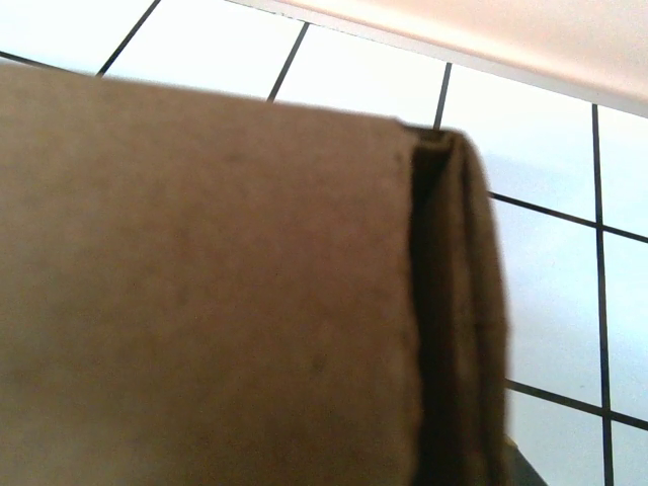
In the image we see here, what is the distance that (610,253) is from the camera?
21.3 centimetres

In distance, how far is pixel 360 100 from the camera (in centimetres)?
24.3

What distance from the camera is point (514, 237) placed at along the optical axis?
21.2 centimetres

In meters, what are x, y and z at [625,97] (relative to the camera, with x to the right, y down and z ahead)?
(0.204, -0.101, 0.268)

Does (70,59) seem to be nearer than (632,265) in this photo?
No

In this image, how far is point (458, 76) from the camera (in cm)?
26.1

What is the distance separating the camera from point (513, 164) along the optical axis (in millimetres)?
233

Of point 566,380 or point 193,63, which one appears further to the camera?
point 193,63

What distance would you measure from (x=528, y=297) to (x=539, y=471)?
7.7 centimetres

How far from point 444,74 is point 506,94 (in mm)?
42

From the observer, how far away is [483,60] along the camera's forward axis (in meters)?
0.27

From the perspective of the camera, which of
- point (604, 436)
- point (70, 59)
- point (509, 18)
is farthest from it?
point (509, 18)

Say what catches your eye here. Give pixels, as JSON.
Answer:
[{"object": "paper box", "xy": [224, 294]}]

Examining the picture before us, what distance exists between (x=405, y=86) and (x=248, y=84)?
0.321ft

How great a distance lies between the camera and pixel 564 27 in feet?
0.85

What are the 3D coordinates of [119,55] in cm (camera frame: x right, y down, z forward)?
(-12.4, -11.7, 24.1)

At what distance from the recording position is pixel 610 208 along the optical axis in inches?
8.91

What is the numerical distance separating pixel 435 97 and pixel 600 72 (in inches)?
4.84
